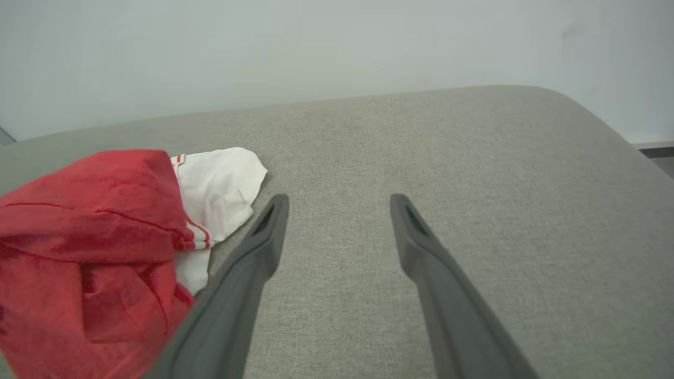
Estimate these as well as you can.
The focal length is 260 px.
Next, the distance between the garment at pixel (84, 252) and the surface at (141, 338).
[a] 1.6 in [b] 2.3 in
b
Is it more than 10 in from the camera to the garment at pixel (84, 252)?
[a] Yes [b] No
b
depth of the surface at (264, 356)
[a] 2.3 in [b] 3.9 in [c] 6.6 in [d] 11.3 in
c
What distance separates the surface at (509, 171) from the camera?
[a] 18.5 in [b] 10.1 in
b
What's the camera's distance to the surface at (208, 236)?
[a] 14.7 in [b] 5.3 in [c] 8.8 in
c
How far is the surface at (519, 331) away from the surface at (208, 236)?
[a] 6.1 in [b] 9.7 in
b
